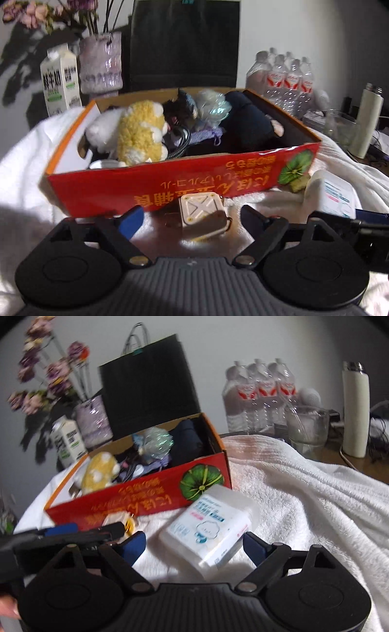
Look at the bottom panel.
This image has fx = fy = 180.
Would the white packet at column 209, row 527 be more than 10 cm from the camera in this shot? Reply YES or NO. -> YES
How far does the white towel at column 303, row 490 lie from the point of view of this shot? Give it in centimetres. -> The white towel at column 303, row 490 sits about 18.2 cm away.
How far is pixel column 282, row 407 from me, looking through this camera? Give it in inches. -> It's 17.5 in away.
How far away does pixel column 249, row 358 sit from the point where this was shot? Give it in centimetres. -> Roughly 39.9 cm from the viewpoint.
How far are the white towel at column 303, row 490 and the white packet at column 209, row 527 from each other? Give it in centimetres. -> Around 12.2 cm, point to point.
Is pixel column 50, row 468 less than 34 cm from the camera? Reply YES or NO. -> NO
